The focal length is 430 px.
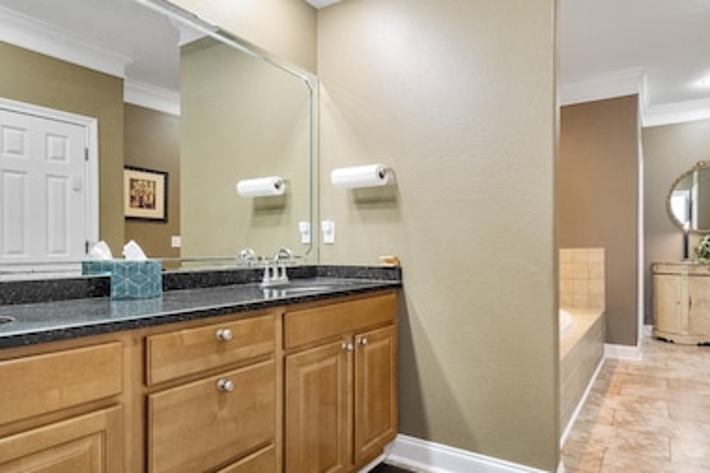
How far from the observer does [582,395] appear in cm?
271

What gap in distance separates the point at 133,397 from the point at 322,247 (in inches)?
56.8

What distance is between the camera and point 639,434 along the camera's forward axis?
7.05 feet

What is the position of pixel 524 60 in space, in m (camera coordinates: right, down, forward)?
(0.74, -0.75, 1.77)

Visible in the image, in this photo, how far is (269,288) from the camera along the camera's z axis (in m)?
1.95

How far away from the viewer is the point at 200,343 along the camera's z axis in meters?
1.27

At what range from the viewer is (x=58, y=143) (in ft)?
5.40

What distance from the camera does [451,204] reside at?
1.98 metres

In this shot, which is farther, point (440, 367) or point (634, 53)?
point (634, 53)

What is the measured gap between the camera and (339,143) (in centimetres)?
241

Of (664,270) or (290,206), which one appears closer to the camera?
(290,206)

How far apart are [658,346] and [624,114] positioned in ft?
8.14

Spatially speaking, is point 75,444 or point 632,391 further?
point 632,391

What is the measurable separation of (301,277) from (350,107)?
0.96m

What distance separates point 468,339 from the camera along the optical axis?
191cm

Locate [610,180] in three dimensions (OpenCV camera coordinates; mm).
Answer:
(2531, -551, 3847)

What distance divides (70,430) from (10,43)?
4.02ft

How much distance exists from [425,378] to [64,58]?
187 cm

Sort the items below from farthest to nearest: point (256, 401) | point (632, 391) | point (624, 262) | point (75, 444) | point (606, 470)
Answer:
point (624, 262) > point (632, 391) > point (606, 470) > point (256, 401) > point (75, 444)

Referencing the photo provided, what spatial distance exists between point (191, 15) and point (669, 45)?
3499 mm

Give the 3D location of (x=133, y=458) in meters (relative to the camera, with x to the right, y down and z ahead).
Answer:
(-0.52, 0.55, 1.13)

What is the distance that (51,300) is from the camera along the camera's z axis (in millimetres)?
1567

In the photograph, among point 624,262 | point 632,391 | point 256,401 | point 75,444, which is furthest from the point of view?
point 624,262
